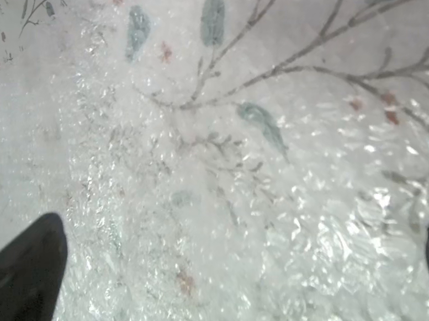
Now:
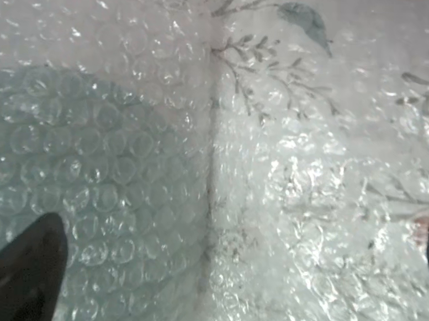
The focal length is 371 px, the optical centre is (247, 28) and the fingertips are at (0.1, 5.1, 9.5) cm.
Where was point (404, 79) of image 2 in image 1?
[360, 199]
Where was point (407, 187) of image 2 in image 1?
out of view
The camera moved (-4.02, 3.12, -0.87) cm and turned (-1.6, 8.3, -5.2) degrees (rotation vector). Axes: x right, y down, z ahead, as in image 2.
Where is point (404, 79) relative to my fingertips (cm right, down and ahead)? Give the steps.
Same point in image 1: (360, 199)
Lens distortion: small
Without the rotation = (360, 199) rotated by (1.6, -8.3, 5.2) degrees = (288, 189)
Parallax in x = 288 − 404 = -116 px
Pixels from centre = 288 − 247 = 41 px
Depth = (focal length × move right − pixels from centre × move ahead) ÷ parallax = (371 × (-4.02) − 41 × (-0.87)) ÷ (-116) = (-1491.42 − (-35.67)) ÷ (-116) = -1455.75 ÷ (-116) = 12.5 cm
Right of the camera = (x − centre x) × depth ÷ focal length = (404 − 247) × 12.5 ÷ 371 = 5.3 cm
Down from the camera = (y − centre y) × depth ÷ focal length = (79 − 28) × 12.5 ÷ 371 = 1.7 cm
From the fingertips = (right, down, depth) − fingertips = (5.3, 1.7, 12.5) − (0.1, 5.1, 9.5) = (5.2, -3.4, 3.0) cm
Would the fingertips close on that exact spot? no
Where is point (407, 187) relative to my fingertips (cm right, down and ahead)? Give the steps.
Same point in image 1: out of view, so can't triangulate
Depth ≈ 12.7 cm
Right of the camera ≈ 5.5 cm
Down from the camera ≈ 5.1 cm
From the fingertips = (right, down, depth) − fingertips = (5.5, 5.1, 12.7) − (0.1, 5.1, 9.5) = (5.4, 0.0, 3.2) cm
Would the fingertips close on that exact spot? no
